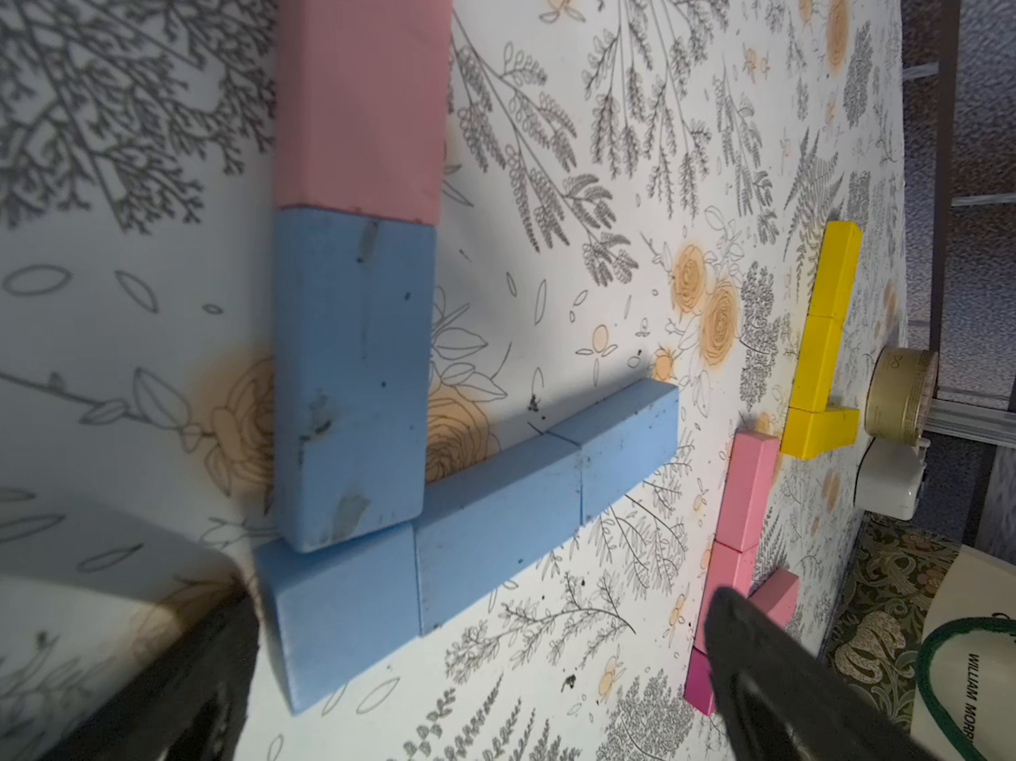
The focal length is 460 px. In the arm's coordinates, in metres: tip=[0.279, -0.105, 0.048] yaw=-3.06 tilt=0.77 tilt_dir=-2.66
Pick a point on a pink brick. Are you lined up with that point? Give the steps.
Pink brick: pixel (358, 70)
Where the gripper would land if it went straight down: (426, 568)
Gap right in the picture ≈ -0.012 m
Gap up in the picture ≈ 0.097 m
Picture right, in the arm's axes = (cos(yaw), sin(yaw)) = (cos(-3.06), sin(-3.06)) = (-0.997, -0.082)
Picture up, in the arm's axes = (-sin(yaw), cos(yaw)) = (0.082, -0.997)
Move = gap right × picture right + gap up × picture up = -0.012 × (-0.997, -0.082) + 0.097 × (0.082, -0.997) = (0.020, -0.096) m
Target = tip + move = (0.279, -0.105) + (0.020, -0.096) = (0.299, -0.201) m
Distance to move = √(0.020² + (-0.096)²) = 0.098 m
Lined up (within 0.02 m)? 0.098 ≥ 0.02, so no
